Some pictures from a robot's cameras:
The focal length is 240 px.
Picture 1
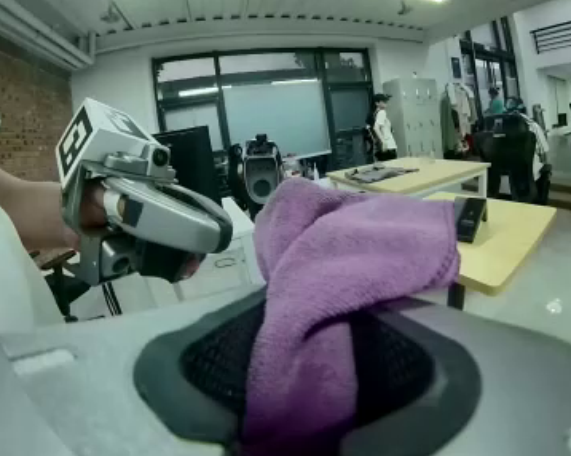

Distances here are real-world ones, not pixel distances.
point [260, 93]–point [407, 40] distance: 2.82 m.
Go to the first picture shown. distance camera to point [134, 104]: 2.60 m.
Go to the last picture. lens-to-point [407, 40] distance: 3.10 m.
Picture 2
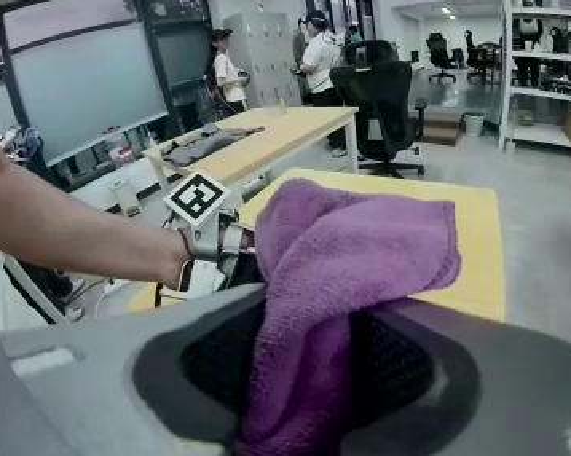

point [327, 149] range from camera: 2.73 m.
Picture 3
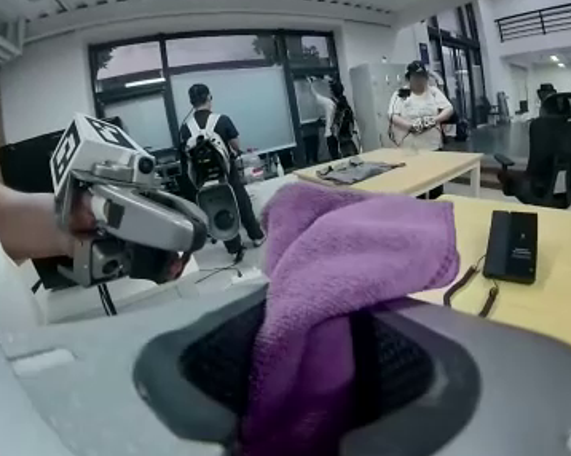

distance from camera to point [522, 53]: 3.96 m.
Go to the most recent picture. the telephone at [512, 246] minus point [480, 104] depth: -4.32 m.
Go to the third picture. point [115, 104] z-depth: 2.35 m.
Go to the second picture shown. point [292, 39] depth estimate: 2.97 m.
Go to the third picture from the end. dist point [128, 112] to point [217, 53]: 1.47 m.
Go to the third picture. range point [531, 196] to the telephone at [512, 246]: 1.42 m.
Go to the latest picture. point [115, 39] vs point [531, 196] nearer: Point [531, 196].
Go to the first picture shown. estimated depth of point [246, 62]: 2.97 m.
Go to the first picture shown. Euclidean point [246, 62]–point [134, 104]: 1.65 m.
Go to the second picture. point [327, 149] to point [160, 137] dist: 2.14 m.
